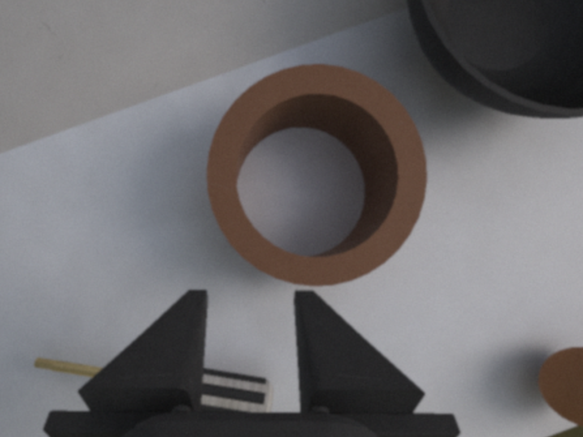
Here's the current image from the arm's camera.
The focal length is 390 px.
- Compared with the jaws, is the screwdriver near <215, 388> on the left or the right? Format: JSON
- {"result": "left"}
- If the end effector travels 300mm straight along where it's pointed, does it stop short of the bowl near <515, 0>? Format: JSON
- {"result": false}
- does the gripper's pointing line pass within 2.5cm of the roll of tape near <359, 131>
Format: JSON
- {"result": false}
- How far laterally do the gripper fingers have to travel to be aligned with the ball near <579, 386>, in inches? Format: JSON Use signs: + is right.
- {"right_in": 6.7}
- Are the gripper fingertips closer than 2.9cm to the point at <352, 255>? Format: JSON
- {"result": false}
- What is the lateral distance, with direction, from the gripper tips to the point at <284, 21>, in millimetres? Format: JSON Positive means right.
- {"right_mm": 19}
